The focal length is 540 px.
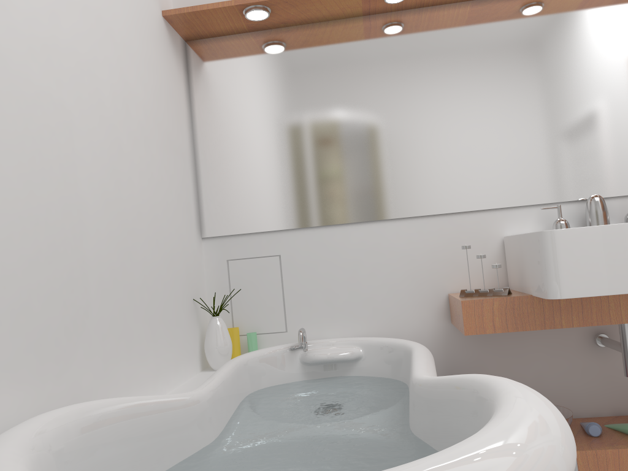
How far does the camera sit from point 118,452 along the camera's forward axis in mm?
1172

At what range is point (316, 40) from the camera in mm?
2365

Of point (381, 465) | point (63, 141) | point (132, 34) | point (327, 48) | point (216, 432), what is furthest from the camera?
point (327, 48)

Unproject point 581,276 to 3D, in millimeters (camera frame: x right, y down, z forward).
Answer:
(829, 127, 1689)

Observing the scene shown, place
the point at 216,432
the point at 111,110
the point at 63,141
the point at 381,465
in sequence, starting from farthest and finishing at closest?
1. the point at 111,110
2. the point at 216,432
3. the point at 63,141
4. the point at 381,465

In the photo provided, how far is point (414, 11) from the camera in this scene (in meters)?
2.32

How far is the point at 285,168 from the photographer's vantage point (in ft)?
7.75

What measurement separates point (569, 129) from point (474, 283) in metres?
0.74

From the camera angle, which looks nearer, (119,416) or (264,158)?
(119,416)

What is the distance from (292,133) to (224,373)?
1.10 m

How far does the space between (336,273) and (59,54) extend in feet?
4.42

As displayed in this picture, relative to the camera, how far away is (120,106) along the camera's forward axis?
1724 millimetres

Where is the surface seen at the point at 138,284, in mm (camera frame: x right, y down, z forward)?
(-557, 157, 1730)

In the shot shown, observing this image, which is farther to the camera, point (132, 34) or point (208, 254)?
point (208, 254)

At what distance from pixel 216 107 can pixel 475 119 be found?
44.0 inches

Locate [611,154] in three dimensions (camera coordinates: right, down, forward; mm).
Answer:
(1206, -327, 2203)

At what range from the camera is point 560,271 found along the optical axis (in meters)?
1.70

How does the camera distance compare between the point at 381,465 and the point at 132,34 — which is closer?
the point at 381,465

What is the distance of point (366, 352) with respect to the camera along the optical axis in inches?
84.6

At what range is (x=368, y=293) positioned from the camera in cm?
231

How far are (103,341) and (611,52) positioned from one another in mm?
2191

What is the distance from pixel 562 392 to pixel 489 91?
1267 mm

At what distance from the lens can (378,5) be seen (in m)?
2.26
